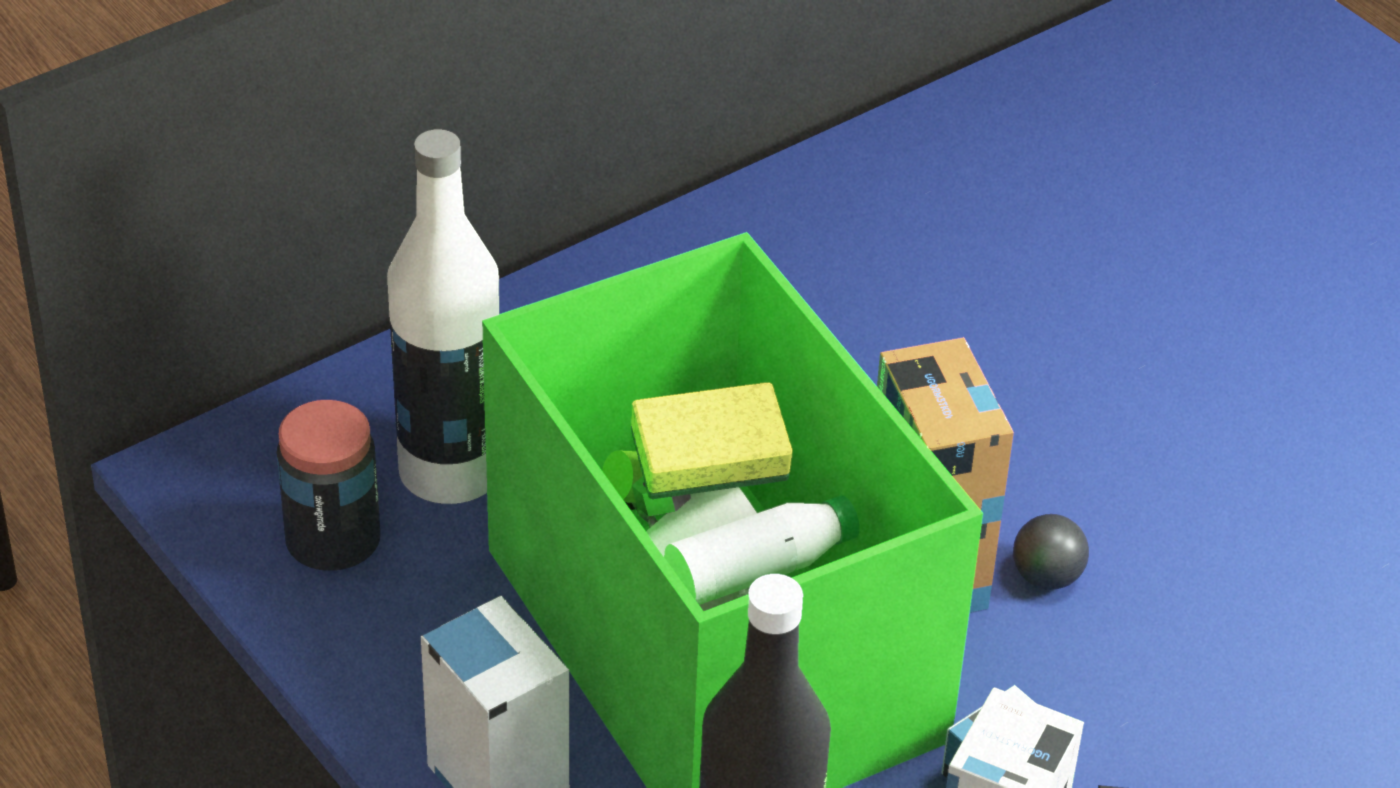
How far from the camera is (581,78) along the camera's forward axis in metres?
2.254

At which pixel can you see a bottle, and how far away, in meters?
(767, 704), 1.685 meters

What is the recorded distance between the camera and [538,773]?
1.880 meters

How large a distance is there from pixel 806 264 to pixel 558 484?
484mm

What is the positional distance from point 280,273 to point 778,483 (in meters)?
0.410

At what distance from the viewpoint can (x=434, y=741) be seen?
1.907 m

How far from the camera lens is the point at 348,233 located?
2194 millimetres

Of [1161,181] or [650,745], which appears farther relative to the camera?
[1161,181]

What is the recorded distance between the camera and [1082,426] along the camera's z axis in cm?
219.1

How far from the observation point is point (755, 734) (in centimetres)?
169.3

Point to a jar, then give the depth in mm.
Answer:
[328, 485], 1996 mm

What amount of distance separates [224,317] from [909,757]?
2.012 ft

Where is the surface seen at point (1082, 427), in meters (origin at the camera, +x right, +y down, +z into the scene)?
(0.286, 0.025, 2.190)

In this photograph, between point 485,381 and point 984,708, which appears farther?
point 485,381

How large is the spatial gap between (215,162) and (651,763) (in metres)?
0.535

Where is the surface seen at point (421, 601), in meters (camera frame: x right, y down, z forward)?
(-0.194, 0.145, 2.043)

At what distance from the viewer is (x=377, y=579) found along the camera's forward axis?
2057mm

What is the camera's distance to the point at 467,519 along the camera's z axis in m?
2.102

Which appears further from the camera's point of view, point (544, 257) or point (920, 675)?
point (544, 257)
